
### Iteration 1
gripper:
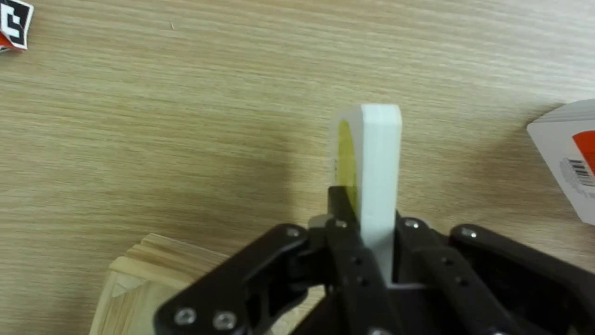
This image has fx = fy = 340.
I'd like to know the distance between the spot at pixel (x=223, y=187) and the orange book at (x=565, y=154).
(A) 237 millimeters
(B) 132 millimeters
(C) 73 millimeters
(A)
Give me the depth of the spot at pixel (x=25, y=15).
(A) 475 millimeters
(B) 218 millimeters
(B)

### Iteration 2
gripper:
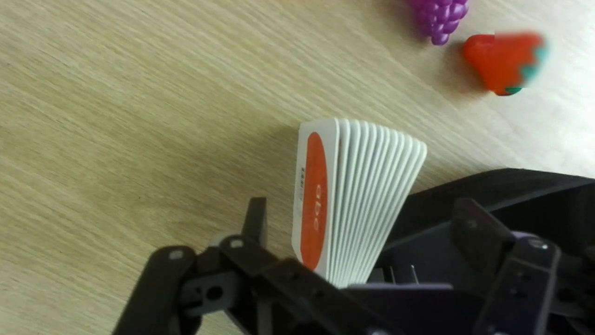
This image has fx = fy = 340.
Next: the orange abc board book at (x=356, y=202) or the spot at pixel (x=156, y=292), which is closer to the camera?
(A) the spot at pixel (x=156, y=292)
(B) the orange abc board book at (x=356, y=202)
(A)
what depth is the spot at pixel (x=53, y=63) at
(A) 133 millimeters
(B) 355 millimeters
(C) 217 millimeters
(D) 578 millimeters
(C)
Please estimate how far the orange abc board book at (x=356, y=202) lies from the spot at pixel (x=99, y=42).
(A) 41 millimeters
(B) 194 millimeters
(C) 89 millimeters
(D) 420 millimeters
(B)
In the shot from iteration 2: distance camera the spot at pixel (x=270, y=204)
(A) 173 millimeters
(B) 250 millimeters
(B)
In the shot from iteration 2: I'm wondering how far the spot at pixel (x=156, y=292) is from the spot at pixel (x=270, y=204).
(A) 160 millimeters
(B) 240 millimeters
(A)
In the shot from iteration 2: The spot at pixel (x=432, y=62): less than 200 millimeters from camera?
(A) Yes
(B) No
(B)
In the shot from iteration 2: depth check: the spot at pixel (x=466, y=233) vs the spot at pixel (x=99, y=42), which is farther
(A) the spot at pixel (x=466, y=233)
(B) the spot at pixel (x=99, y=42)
(B)
